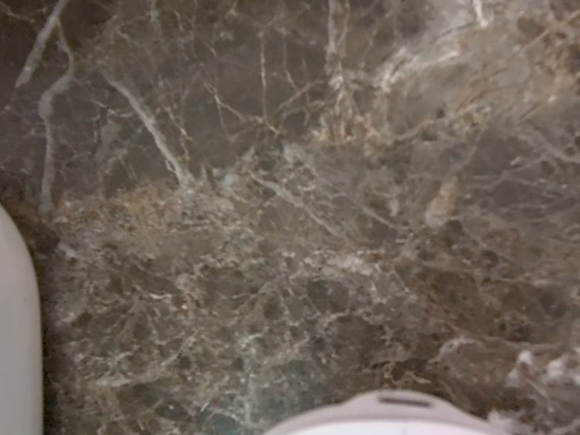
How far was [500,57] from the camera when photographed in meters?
0.122

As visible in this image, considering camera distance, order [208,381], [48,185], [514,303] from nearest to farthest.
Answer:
[514,303]
[208,381]
[48,185]

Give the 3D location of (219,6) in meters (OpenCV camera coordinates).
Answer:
(-0.017, -0.052, 0.147)

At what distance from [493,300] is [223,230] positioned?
76 millimetres

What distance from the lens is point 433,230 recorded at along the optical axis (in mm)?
122

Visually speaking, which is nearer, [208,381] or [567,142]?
[567,142]

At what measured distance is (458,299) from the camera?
0.389 ft

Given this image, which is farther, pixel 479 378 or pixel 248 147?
pixel 248 147

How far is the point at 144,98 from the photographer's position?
15.2cm

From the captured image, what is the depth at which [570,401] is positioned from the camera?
0.107m

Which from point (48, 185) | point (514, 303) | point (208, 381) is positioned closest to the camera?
point (514, 303)

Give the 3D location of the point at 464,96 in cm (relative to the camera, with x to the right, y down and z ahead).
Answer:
(4.5, -2.9, 12.3)

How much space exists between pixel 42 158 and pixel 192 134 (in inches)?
1.85

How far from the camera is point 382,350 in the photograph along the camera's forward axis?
0.123 meters

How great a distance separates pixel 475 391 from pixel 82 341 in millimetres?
115

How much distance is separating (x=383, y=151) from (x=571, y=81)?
4.9cm

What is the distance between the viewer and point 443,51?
0.414 feet

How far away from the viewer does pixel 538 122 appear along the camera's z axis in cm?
11.7

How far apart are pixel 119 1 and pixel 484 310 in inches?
5.09

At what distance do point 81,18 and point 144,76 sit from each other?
0.025 metres

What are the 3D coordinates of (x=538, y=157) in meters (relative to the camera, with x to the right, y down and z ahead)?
(0.063, -0.014, 0.116)

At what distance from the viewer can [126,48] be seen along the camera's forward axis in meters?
0.154

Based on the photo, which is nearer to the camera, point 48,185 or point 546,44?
point 546,44
